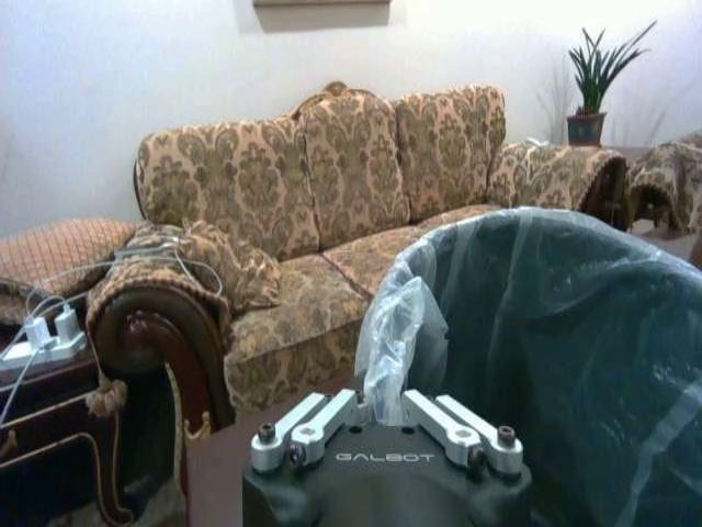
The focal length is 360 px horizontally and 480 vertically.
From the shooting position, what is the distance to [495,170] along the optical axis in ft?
7.30

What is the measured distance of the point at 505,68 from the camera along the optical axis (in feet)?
8.64

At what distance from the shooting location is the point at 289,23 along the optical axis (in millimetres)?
1963

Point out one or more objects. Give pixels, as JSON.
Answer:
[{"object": "trash bin", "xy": [547, 363]}]

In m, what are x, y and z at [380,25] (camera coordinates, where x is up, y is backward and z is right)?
(1.102, -2.181, 0.150)

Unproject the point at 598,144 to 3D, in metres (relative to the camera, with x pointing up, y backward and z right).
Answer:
(0.702, -2.741, 1.881)

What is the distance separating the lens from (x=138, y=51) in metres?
1.70

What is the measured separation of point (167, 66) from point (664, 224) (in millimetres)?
2515

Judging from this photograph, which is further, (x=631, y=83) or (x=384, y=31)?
(x=631, y=83)

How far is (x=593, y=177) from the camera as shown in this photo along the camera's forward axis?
5.642ft

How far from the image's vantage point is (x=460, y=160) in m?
2.14

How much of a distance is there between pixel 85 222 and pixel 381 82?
1.68 metres

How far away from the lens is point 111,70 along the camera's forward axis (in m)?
1.67

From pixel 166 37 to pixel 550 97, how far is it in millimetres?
2755

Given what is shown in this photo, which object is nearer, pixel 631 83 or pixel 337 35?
pixel 337 35

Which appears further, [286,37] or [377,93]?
[377,93]

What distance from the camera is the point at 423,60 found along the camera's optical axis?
2.35m

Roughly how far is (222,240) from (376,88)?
1333mm
